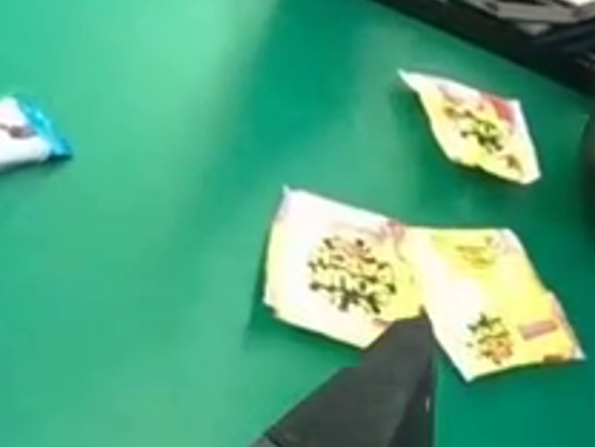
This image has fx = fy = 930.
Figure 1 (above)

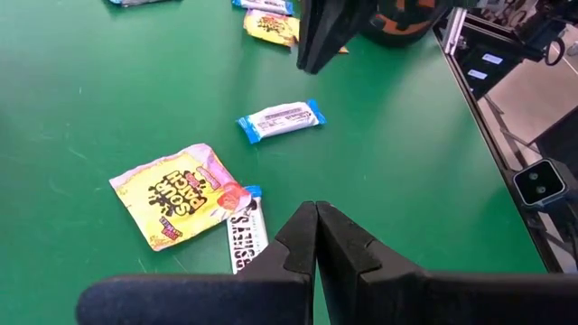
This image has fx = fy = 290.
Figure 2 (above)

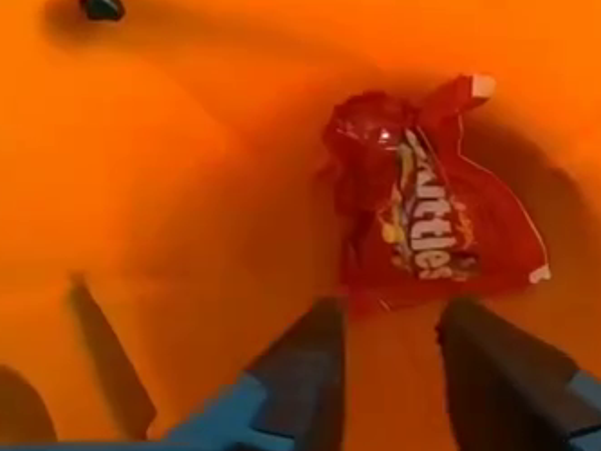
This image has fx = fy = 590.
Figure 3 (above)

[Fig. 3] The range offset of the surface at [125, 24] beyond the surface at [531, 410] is 0.042 m.
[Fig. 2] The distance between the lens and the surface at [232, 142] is 0.274 m.
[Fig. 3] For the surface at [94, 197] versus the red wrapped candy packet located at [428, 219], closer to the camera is the surface at [94, 197].
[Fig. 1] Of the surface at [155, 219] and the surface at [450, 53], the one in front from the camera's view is the surface at [155, 219].
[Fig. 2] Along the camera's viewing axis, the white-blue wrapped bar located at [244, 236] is 0.216 m out.
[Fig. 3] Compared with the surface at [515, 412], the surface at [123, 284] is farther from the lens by 0.088 m.
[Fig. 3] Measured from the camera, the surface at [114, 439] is 0.149 m away.
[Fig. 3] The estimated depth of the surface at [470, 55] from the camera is 0.149 m.
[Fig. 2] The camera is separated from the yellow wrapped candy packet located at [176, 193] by 0.218 m.
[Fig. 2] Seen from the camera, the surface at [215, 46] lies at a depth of 0.351 m.
